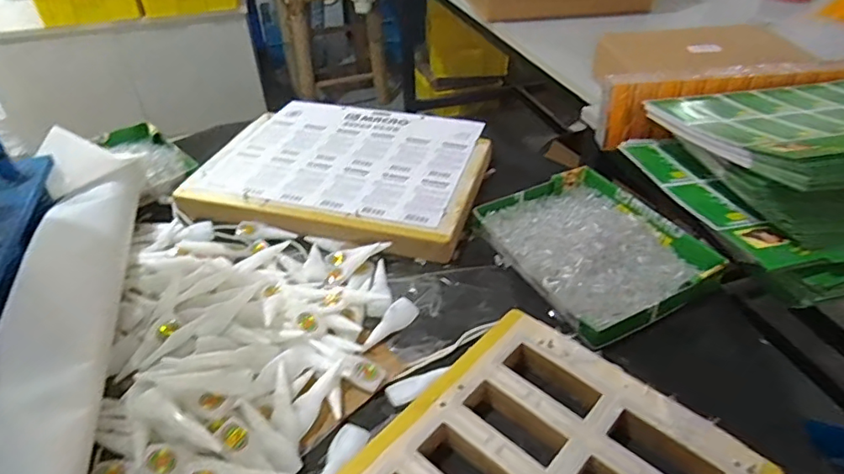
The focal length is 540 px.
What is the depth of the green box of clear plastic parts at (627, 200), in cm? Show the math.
Edge pixels: (474, 209), (727, 263)
Physical span ≈ 34.0 cm
Span in the image = √((727 − 474)² + (263 − 209)²) = 259 px
Distance from the camera = focal length × physical span / span in the image = 540 × 34.0 / 259 = 70.9 cm
